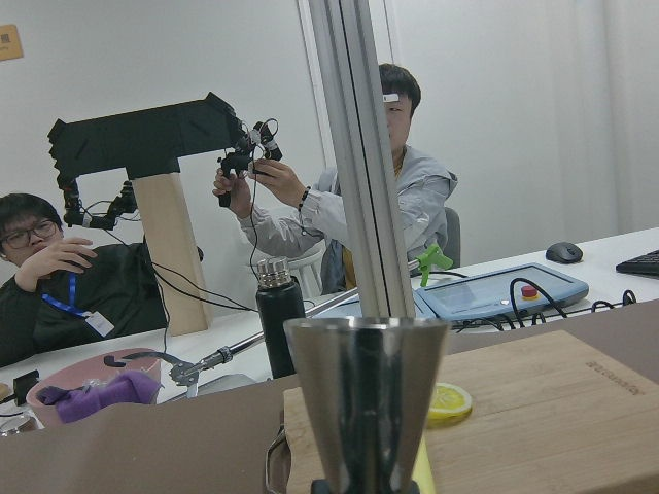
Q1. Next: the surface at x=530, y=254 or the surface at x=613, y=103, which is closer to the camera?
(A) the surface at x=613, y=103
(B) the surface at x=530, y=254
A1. B

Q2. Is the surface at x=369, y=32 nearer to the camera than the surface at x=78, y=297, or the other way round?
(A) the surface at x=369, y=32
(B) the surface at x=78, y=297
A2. A

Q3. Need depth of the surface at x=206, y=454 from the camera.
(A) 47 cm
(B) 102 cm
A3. A

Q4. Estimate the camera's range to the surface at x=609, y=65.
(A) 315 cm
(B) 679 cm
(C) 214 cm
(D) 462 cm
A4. C

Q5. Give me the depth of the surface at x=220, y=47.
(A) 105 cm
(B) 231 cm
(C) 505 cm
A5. B

